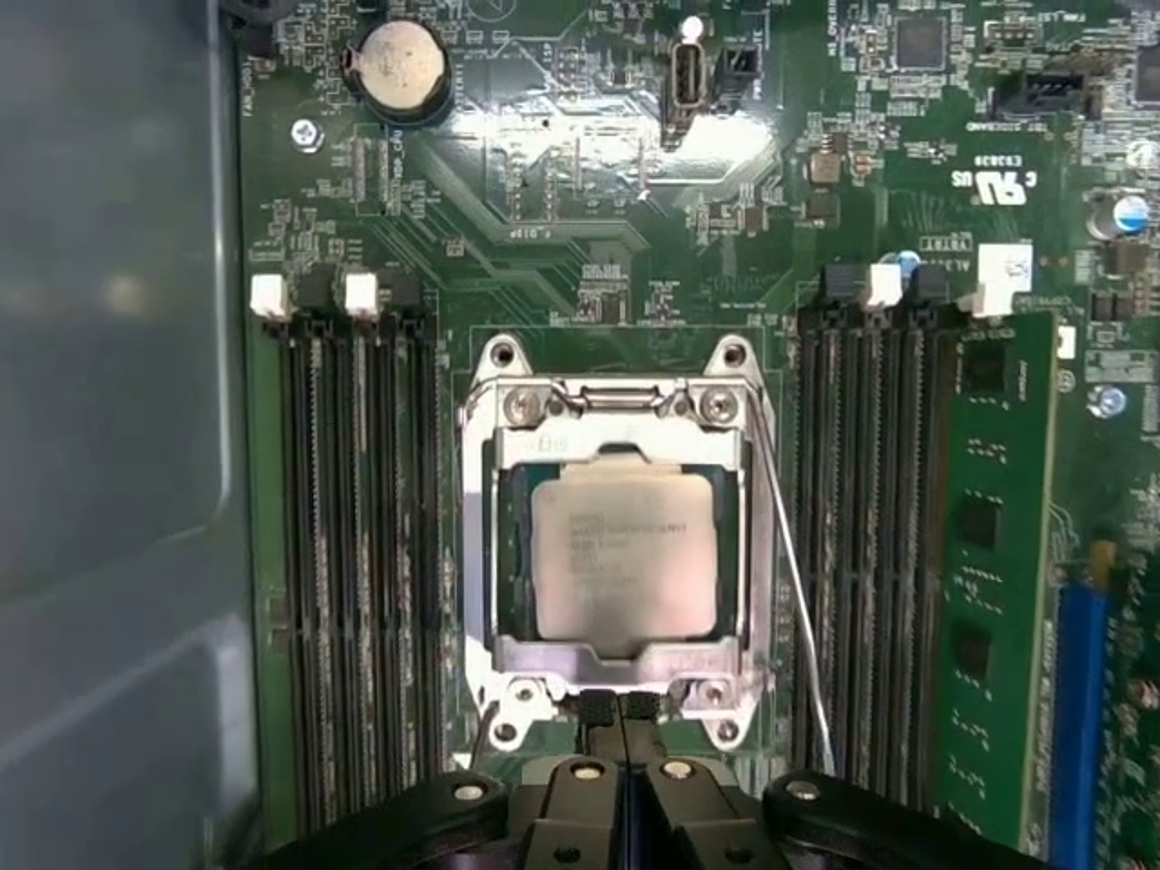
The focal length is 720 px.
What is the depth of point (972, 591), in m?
0.16
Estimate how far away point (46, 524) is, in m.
0.11
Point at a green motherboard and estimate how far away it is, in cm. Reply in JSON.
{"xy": [896, 194], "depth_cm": 17.2}
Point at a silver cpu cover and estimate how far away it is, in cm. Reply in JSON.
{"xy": [626, 542], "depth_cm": 16.9}
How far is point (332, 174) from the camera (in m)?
0.17
